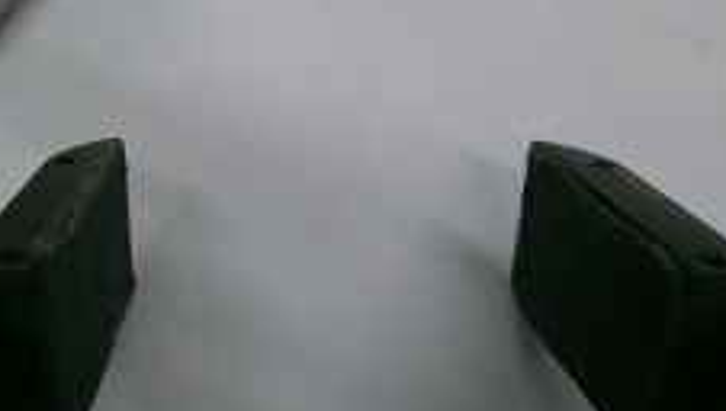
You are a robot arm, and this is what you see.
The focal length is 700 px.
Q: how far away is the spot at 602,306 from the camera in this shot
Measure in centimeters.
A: 8.2 centimeters.
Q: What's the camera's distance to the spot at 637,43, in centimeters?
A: 13.9 centimeters.
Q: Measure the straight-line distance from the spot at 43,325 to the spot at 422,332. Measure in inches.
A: 2.3 inches.
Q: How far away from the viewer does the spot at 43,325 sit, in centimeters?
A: 6.3 centimeters.
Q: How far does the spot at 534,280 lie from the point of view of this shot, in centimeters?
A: 9.8 centimeters.
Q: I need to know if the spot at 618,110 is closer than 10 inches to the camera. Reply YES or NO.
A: YES.
